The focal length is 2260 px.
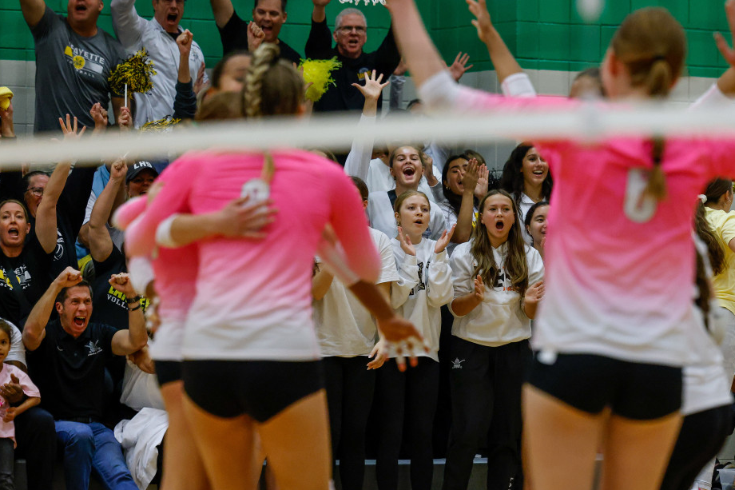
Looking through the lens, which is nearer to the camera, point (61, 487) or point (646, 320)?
point (646, 320)

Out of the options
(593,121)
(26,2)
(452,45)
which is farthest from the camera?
(452,45)

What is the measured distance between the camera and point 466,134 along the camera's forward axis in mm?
5582

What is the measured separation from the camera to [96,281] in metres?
15.0

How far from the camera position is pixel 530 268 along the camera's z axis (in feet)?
47.9

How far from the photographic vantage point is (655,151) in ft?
18.2

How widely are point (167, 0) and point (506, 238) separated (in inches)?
208

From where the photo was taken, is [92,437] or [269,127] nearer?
[269,127]

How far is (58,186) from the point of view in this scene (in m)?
14.5

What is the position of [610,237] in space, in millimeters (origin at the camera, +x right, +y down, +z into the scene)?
(600, -20, 5576)

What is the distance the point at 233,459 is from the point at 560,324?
3.74 feet

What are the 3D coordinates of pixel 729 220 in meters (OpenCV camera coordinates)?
(2.15, -0.15, 13.41)

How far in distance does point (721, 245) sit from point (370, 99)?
11.7 feet

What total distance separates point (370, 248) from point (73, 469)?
7.06 m

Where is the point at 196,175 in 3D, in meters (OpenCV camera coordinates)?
(-0.48, -0.20, 6.36)

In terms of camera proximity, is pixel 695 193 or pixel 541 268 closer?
pixel 695 193

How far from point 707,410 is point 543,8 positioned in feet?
46.2

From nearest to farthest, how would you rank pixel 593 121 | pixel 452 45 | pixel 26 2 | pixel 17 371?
pixel 593 121 < pixel 17 371 < pixel 26 2 < pixel 452 45

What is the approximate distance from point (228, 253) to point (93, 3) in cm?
1199

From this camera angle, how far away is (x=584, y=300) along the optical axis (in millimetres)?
5562

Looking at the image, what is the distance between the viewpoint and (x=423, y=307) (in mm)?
14367

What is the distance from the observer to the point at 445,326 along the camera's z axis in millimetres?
14960

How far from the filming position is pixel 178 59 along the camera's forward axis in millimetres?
18727
